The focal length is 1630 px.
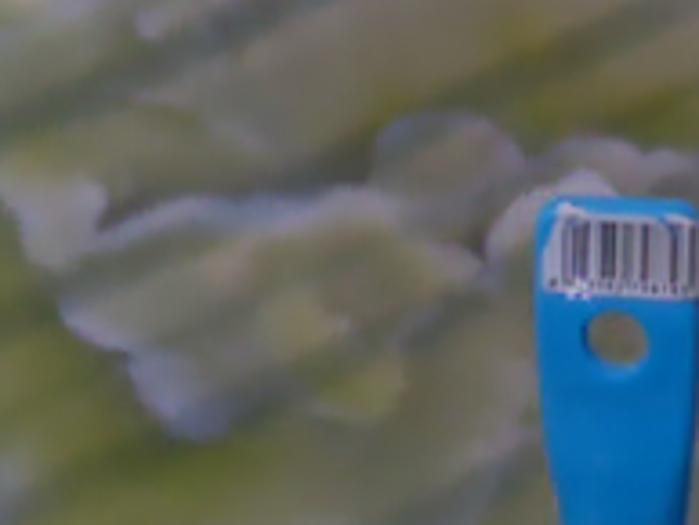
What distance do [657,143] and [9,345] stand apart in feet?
0.49

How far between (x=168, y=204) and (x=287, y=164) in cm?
2.8

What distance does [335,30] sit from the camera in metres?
0.38

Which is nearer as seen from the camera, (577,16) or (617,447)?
(617,447)

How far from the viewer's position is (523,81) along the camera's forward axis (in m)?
0.37

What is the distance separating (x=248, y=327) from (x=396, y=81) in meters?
0.06

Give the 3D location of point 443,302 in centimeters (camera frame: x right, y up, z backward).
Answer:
(2.1, -0.9, -36.8)

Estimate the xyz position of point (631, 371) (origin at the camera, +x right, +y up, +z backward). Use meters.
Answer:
(0.027, -0.011, -0.156)

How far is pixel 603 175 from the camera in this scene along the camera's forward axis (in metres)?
0.36

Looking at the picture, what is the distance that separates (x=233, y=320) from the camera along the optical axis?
37.6cm

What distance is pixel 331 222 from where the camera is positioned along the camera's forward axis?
374mm

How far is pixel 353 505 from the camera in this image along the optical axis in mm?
369

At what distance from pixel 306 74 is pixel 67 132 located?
5.5 cm

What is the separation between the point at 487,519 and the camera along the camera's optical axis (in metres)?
0.36

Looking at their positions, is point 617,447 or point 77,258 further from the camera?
point 77,258

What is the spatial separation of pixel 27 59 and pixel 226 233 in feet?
0.20

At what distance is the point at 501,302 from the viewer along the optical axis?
366 millimetres

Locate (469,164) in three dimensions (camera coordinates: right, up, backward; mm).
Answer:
(26, 22, -369)

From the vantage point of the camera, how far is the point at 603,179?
36.4 cm

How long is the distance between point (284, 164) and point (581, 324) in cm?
22.4
